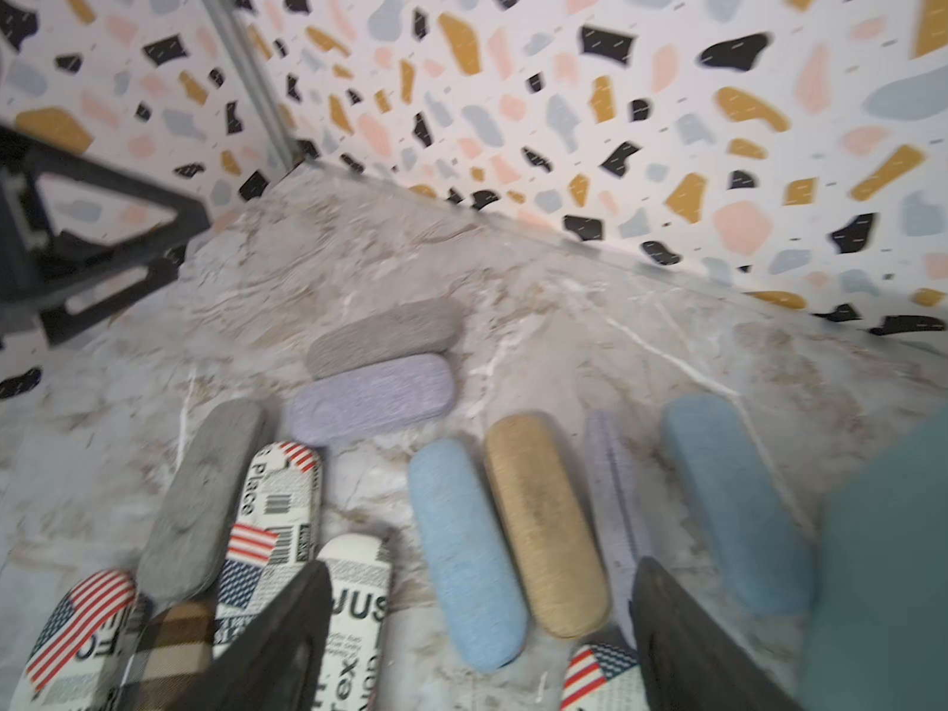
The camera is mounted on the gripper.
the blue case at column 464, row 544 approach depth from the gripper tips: 14.9 cm
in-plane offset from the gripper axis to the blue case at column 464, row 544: 1.5 cm left and 16.8 cm down
